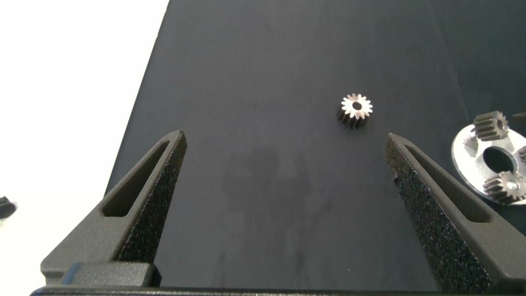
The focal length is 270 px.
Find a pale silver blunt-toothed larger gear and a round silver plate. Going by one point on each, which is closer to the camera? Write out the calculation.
Pale silver blunt-toothed larger gear: pixel (505, 186), depth ≈ 36.1 cm
Round silver plate: pixel (468, 147), depth ≈ 42.2 cm
Depths: 36.1 < 42.2
Answer: pale silver blunt-toothed larger gear
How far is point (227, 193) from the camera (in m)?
0.393
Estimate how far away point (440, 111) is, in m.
0.465
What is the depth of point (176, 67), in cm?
50.2
